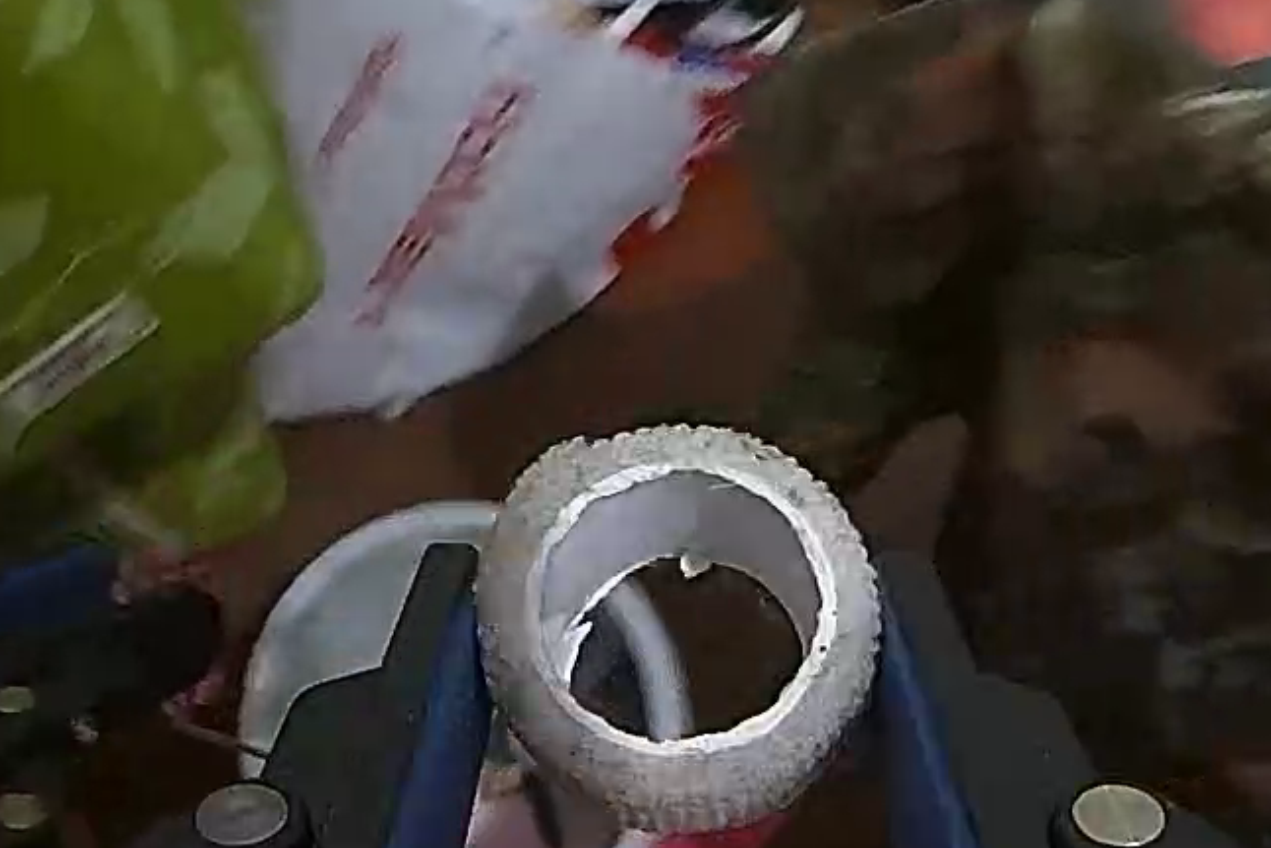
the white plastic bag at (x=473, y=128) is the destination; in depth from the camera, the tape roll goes farther
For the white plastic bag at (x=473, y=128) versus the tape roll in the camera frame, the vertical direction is up.
